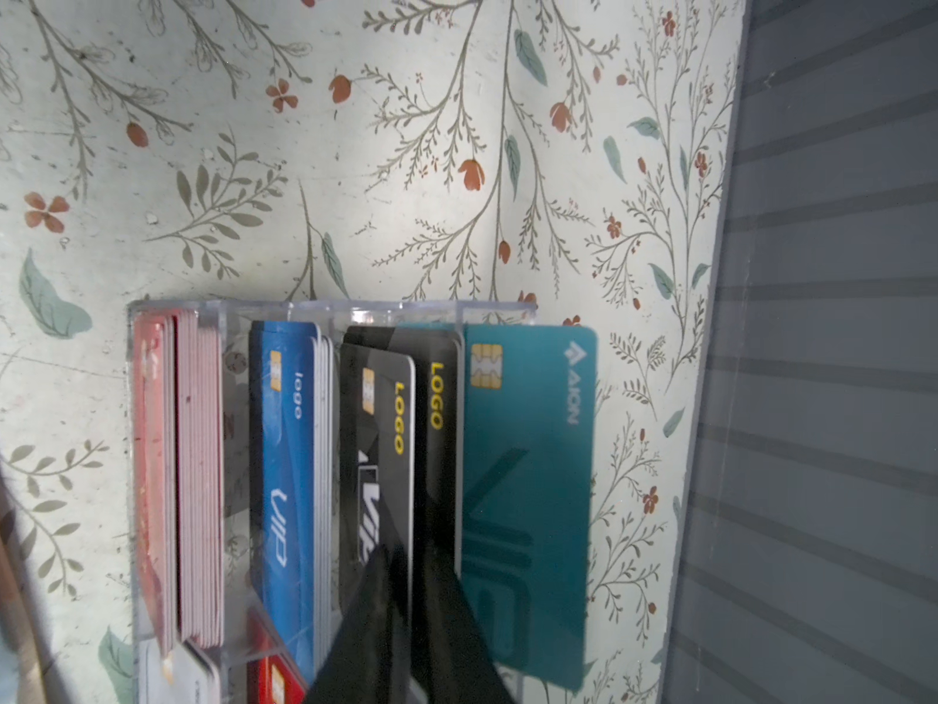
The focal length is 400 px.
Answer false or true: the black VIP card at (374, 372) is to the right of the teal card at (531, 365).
False.
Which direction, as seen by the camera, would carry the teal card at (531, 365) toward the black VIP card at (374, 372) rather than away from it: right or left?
Left.
